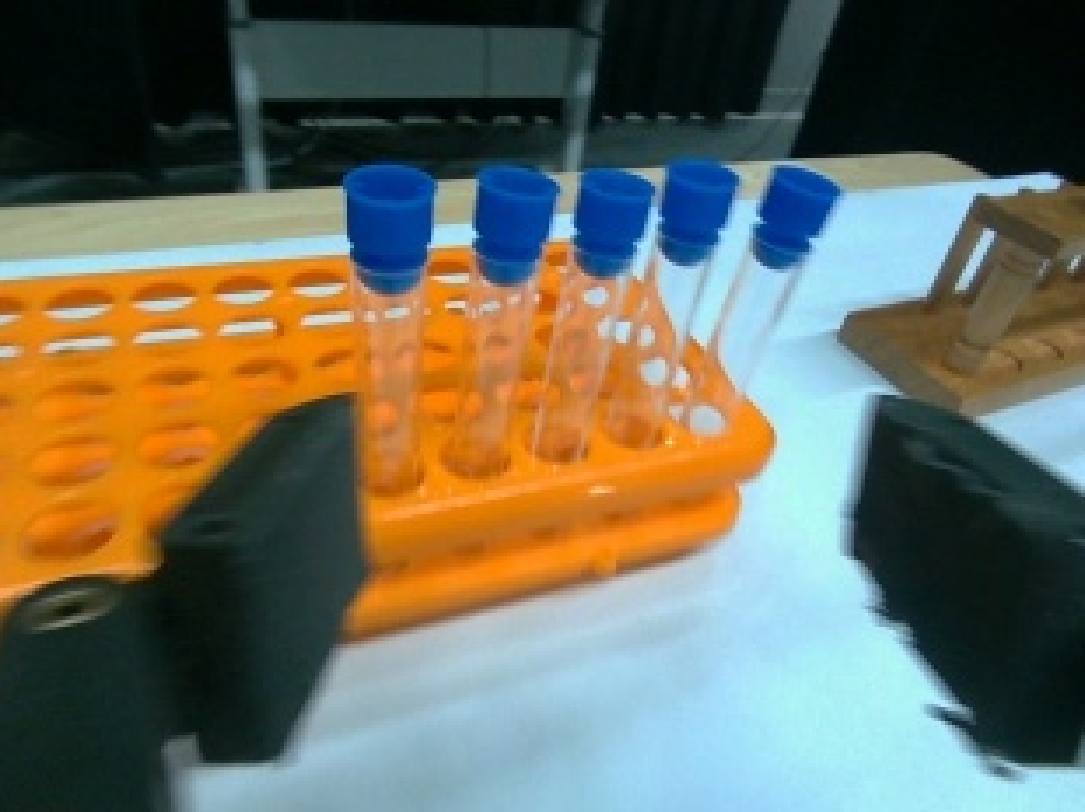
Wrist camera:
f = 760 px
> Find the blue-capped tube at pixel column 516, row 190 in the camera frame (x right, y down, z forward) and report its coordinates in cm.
(-0.4, -4.3, 14.2)
